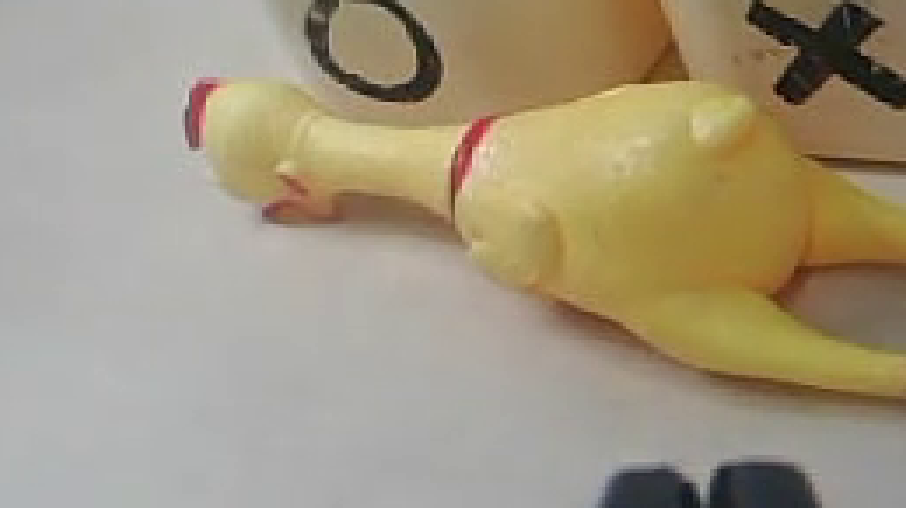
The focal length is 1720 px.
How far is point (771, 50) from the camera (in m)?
0.60
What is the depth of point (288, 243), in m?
0.68
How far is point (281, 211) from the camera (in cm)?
69.4
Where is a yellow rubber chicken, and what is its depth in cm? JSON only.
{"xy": [659, 204], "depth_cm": 54.0}
